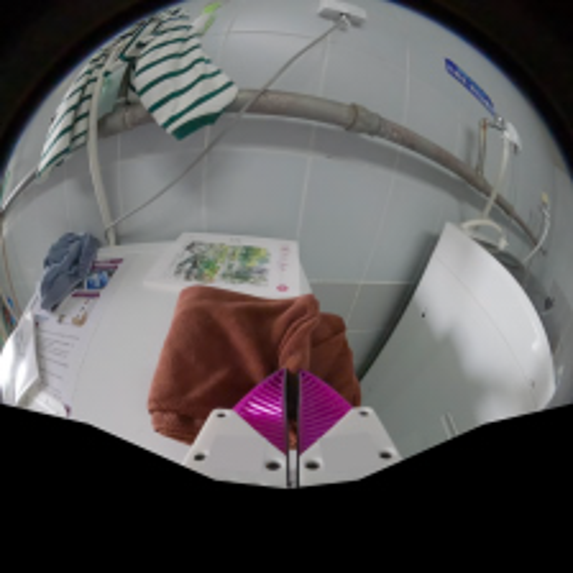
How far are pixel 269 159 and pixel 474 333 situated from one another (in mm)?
524

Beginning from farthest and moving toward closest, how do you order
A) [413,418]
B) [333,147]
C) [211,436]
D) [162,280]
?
[413,418] > [333,147] > [162,280] > [211,436]

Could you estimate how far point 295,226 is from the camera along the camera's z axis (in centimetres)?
46.5

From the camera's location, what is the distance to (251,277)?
326 mm

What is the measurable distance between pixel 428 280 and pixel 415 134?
0.35 m

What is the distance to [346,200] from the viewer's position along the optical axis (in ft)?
1.45

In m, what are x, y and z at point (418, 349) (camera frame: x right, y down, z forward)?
(0.342, 0.165, 0.494)

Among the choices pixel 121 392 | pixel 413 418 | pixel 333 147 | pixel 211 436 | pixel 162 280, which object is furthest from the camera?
pixel 413 418

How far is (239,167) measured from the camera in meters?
0.37

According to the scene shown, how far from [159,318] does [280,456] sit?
0.805ft

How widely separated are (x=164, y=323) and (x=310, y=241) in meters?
0.35

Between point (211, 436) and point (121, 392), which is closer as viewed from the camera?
point (211, 436)

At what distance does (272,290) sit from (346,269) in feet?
0.99

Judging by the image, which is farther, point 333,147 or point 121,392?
point 333,147

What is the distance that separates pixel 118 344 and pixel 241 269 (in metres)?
0.21

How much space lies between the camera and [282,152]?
367 mm

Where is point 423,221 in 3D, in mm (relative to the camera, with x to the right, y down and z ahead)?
(360, -170, 493)

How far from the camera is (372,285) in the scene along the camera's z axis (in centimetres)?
59.8

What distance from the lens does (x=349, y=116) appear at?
26.4 cm

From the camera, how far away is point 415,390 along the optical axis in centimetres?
47.2

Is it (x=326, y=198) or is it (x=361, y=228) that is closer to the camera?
(x=326, y=198)

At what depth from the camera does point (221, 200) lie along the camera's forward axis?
407 mm

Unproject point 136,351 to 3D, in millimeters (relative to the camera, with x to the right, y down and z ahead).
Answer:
(-171, 75, 204)
